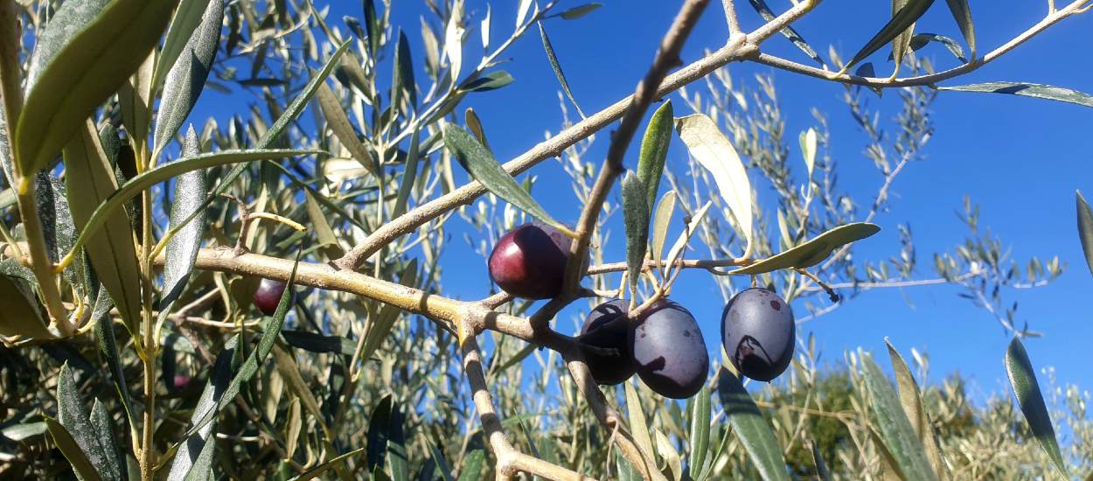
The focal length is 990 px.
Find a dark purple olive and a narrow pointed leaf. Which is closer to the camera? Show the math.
Dark purple olive: at (669, 350), depth ~ 23.2 cm
Narrow pointed leaf: at (169, 174), depth ~ 17.2 cm
Comparison: 17.2 < 23.2
Closer: narrow pointed leaf
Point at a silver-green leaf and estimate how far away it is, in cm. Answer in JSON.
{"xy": [493, 174], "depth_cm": 20.0}
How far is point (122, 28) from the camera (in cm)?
15.3
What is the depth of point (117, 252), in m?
0.21
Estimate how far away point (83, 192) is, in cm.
20.0
